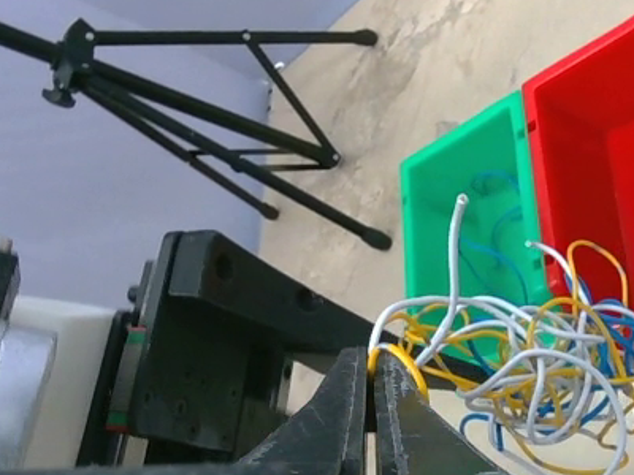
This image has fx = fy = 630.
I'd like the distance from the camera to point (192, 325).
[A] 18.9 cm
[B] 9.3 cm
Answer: A
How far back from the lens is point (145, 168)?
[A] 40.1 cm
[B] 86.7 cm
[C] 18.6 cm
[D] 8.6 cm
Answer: B
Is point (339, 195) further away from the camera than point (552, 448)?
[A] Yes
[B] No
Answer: A
